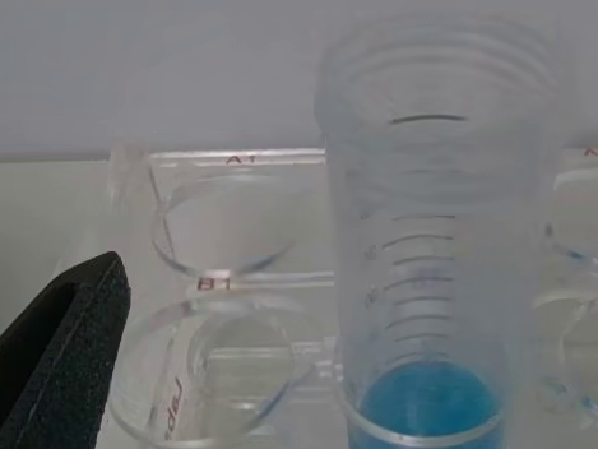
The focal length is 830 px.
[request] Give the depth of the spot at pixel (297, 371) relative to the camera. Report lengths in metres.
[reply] Approximately 0.233 m.
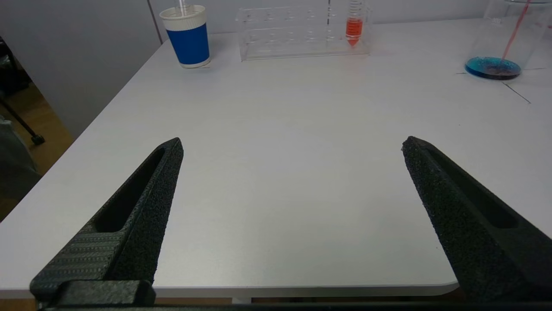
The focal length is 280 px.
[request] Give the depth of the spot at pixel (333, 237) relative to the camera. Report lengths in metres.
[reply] Approximately 0.231 m.
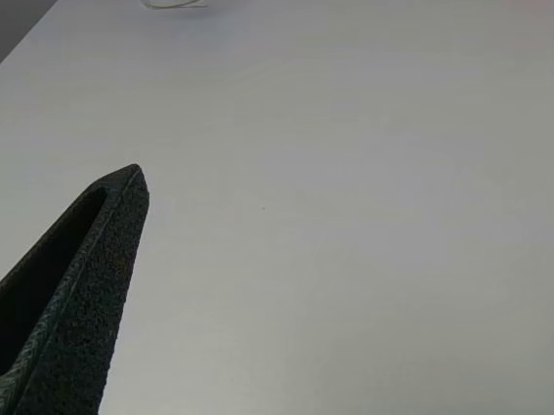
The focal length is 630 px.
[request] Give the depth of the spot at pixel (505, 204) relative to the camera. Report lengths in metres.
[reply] Approximately 0.296 m.
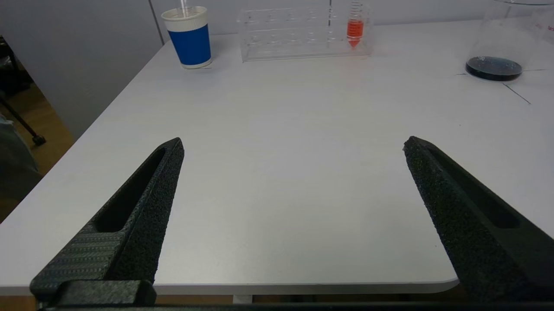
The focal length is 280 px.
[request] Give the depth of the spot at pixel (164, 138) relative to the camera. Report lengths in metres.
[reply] Approximately 0.360 m.
